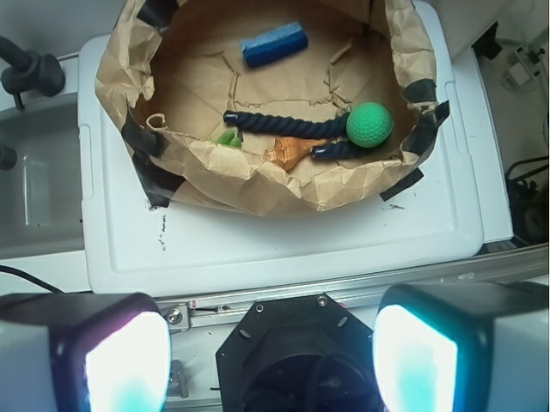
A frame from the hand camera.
Q1. Width of the green ball at (369,124) greater than 2 inches?
Options: No | Yes
A1. No

